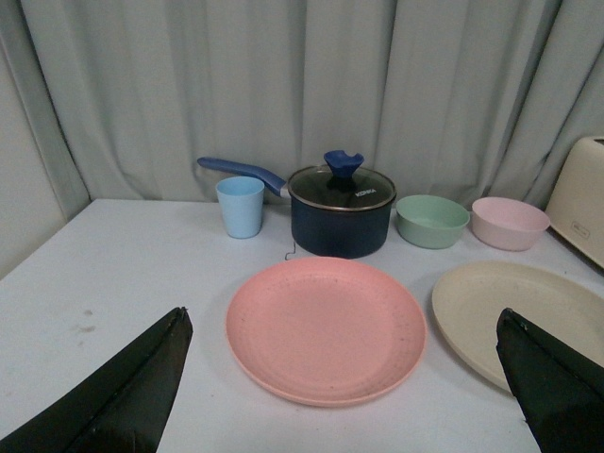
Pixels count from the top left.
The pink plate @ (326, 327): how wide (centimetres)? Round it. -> 22 centimetres
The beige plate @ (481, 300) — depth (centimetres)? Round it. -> 49 centimetres
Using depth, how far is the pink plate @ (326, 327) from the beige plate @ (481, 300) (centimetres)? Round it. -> 21 centimetres
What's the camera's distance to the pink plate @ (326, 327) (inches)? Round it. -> 18 inches
